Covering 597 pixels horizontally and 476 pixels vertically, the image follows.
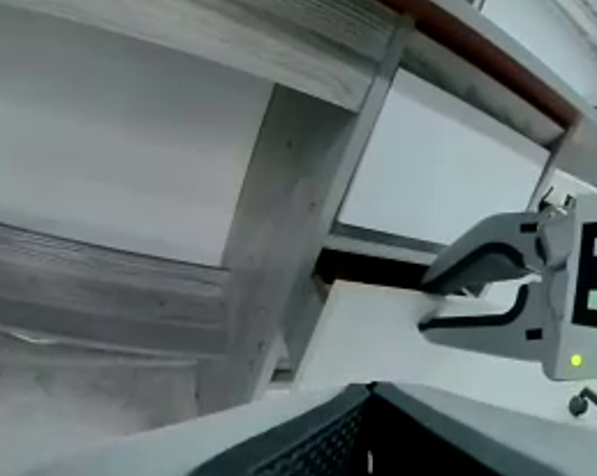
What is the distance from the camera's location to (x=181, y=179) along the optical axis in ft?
1.874

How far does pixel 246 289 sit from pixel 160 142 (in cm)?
28.6

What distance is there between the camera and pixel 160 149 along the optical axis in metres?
0.546

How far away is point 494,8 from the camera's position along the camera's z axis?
2.758 m

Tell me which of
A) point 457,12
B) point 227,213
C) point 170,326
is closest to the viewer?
point 457,12

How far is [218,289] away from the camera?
54.5cm

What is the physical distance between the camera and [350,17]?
19.3 centimetres

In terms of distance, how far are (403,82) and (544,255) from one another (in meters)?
0.153

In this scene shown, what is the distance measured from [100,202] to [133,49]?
259 mm

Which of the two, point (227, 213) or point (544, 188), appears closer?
point (544, 188)

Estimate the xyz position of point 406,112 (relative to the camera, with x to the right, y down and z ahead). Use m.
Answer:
(0.076, -0.093, 0.236)

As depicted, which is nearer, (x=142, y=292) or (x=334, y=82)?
(x=334, y=82)

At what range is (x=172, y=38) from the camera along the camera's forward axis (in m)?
0.179

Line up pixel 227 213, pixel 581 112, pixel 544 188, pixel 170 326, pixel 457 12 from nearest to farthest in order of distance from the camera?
pixel 457 12, pixel 581 112, pixel 544 188, pixel 170 326, pixel 227 213

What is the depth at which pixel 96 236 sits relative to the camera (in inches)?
23.94

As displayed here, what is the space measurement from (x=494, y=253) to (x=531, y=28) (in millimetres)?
4248

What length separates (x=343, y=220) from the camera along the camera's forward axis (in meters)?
0.266

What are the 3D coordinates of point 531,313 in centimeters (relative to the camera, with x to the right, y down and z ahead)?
(13.6, 4.8, 17.7)

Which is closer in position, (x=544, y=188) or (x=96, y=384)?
(x=544, y=188)

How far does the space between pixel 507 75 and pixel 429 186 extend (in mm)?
111

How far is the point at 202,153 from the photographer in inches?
21.84

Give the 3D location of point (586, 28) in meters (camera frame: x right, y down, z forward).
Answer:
(3.238, -2.464, 2.751)

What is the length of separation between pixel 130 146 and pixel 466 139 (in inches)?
19.75
